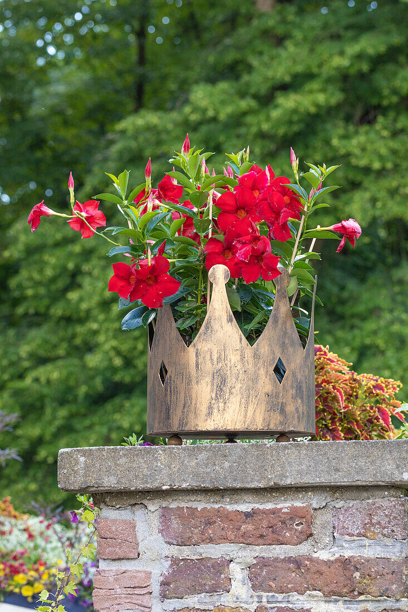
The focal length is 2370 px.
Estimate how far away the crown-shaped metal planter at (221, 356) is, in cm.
367.6
